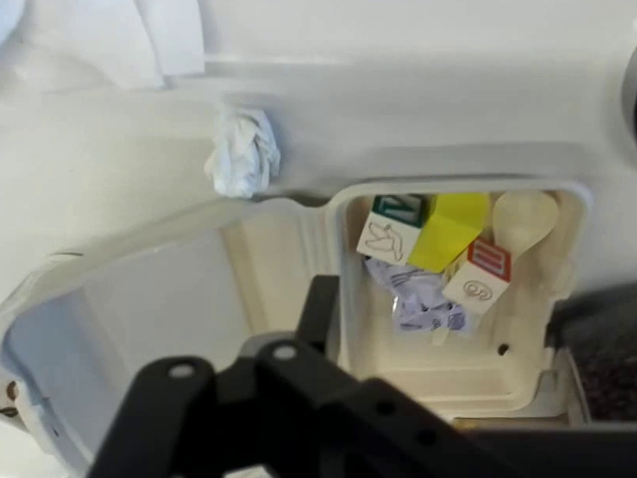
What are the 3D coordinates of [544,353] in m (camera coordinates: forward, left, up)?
(0.379, -0.155, -0.078)

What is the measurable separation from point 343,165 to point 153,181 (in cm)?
11.0

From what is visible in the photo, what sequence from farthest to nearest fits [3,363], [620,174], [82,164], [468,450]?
[82,164], [620,174], [3,363], [468,450]

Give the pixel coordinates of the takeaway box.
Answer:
[431, 402]

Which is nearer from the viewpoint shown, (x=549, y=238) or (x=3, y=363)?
(x=3, y=363)

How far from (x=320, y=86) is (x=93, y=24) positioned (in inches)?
4.15

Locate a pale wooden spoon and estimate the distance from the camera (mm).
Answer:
[525, 219], 317 mm

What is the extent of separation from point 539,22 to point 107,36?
199 millimetres

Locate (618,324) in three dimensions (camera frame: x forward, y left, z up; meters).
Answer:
(0.336, -0.184, -0.053)

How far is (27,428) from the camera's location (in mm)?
299

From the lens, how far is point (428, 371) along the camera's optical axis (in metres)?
0.449

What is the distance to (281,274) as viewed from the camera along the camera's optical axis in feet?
1.180

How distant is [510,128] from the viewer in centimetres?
29.6

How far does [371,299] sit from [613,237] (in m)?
0.164

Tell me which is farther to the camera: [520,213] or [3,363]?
[520,213]

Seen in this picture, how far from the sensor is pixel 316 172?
1.076ft

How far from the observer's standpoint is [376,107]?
0.295 meters

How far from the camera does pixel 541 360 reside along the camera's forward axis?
1.261 ft

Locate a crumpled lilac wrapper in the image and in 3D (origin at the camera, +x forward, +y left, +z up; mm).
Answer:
(419,297), at (378, -68, -39)

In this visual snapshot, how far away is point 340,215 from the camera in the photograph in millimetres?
311
